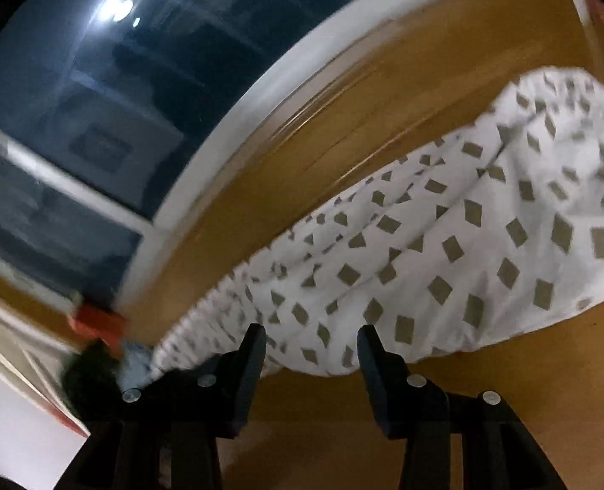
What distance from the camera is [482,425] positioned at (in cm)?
4.8

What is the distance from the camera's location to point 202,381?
0.078 m

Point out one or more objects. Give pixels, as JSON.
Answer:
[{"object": "red box", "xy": [95, 318]}]

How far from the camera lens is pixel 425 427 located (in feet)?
0.173

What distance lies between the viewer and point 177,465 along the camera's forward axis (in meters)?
0.040

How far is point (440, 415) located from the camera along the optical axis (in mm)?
56

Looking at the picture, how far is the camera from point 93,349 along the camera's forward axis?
0.724ft
